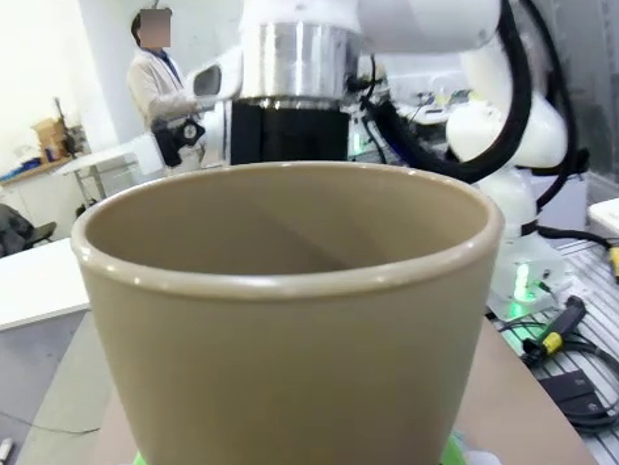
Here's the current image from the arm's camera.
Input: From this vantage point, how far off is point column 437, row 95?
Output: 231.0 cm.
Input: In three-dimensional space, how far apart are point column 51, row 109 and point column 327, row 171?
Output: 470.2 cm.
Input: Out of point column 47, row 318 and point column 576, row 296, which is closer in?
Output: Point column 576, row 296.
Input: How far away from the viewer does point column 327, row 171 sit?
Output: 12.4 cm.
